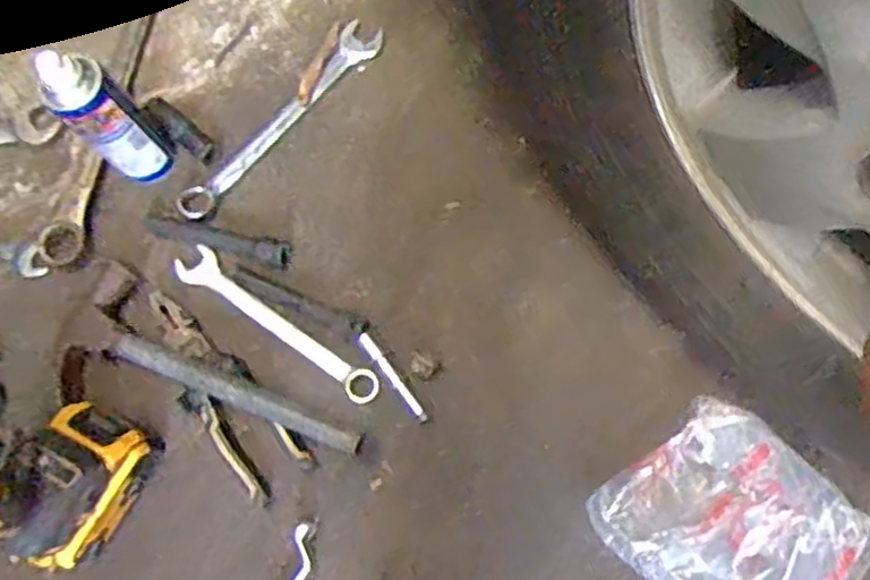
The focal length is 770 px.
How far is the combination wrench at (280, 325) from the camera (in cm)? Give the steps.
Edge pixels: (175, 259), (375, 399)
True size parallel to the image plane ≈ 21.4 cm
Apparent size = sqrt((375 - 175)^2 + (399 - 259)^2) = 244 px
Depth = focal length * true size / apparent size = 770 * 21.4 / 244 = 67.5 cm
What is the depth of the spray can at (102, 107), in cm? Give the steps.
Edge pixels: (39, 51), (164, 175)
True size parallel to the image plane ≈ 14.6 cm
Apparent size = sqrt((164 - 39)^2 + (175 - 51)^2) = 176 px
Depth = focal length * true size / apparent size = 770 * 14.6 / 176 = 63.9 cm
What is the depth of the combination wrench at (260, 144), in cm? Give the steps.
Edge pixels: (189, 219), (379, 30)
True size parallel to the image plane ≈ 25.3 cm
Apparent size = sqrt((379 - 189)^2 + (219 - 30)^2) = 268 px
Depth = focal length * true size / apparent size = 770 * 25.3 / 268 = 72.7 cm
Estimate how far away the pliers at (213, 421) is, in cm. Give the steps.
Edge pixels: (150, 292), (264, 506)
True size parallel to the image plane ≈ 20.1 cm
Apparent size = sqrt((264 - 150)^2 + (506 - 292)^2) = 242 px
Depth = focal length * true size / apparent size = 770 * 20.1 / 242 = 64.0 cm
